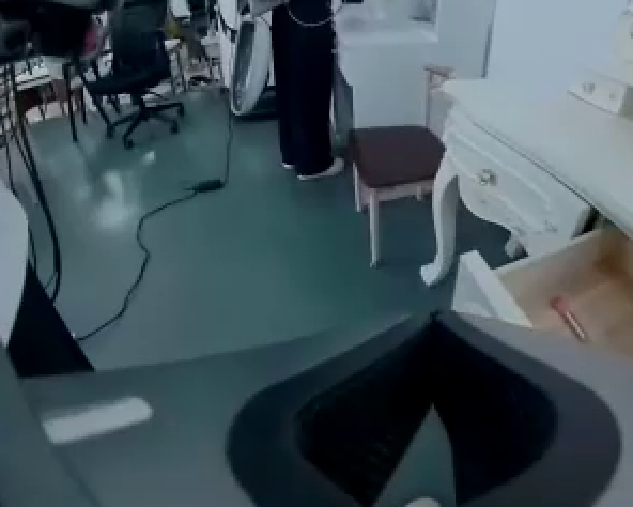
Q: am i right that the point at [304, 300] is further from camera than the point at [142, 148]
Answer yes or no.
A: No.
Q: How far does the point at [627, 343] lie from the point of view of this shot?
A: 0.30 metres.
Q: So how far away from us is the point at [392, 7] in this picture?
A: 1.43 metres.
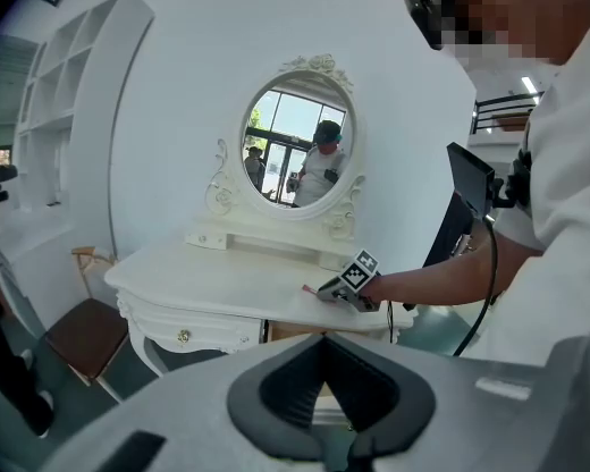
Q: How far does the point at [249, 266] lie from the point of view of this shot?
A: 0.62 metres.
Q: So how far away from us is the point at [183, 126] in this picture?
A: 0.62 metres.
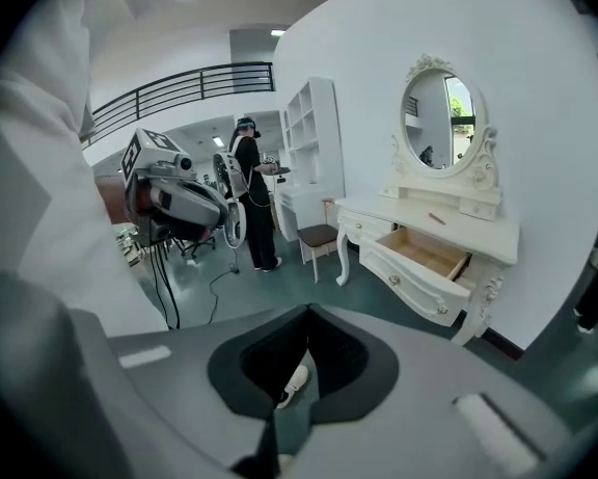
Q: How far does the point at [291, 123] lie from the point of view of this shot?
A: 1.78 metres.
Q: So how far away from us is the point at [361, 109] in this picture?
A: 1.03 metres.
